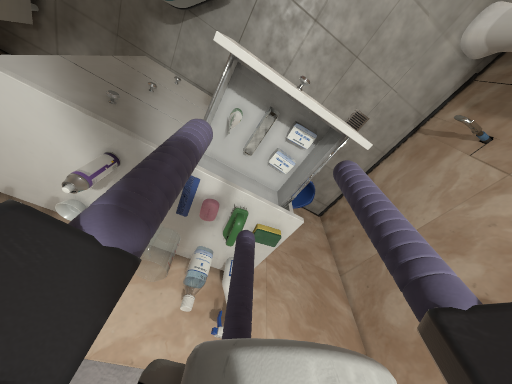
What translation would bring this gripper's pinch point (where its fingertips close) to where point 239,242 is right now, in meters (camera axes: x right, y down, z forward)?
(-0.020, 0.049, 0.014)

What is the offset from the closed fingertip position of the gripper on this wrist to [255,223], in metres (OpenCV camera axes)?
(-0.008, 0.118, 0.515)

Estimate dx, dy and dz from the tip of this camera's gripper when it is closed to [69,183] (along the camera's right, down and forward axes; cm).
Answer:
(-41.4, -1.2, 26.6)

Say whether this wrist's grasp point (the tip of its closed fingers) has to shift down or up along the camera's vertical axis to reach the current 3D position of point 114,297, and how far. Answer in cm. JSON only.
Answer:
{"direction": "down", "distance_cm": 2.6}

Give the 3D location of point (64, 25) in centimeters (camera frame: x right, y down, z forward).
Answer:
(-105.0, -91.3, 101.8)

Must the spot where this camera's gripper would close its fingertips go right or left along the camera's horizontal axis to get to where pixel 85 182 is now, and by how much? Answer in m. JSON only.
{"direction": "left", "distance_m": 0.398}

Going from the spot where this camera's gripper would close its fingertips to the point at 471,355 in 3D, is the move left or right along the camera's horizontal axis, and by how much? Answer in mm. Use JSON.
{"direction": "right", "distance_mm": 44}

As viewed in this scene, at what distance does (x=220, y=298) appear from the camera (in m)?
0.755

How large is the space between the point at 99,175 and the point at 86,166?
0.103ft

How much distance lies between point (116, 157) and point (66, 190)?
0.486 ft

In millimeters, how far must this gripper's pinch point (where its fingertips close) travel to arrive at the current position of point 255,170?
640

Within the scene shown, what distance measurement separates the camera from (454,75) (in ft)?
3.531

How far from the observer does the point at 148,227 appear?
4.9cm

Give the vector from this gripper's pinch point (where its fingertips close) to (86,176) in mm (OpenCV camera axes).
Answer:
(-399, -29, 290)

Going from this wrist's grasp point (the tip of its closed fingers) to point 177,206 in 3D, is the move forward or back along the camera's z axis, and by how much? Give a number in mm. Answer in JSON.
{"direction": "forward", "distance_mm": 484}

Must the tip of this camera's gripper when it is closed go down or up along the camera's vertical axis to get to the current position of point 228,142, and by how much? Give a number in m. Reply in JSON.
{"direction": "up", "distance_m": 0.182}

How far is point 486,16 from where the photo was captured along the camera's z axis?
898 mm

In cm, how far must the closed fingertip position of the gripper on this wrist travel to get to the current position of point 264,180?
66.4

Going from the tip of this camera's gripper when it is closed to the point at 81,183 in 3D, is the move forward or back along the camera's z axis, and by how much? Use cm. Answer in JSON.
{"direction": "forward", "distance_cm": 28.0}
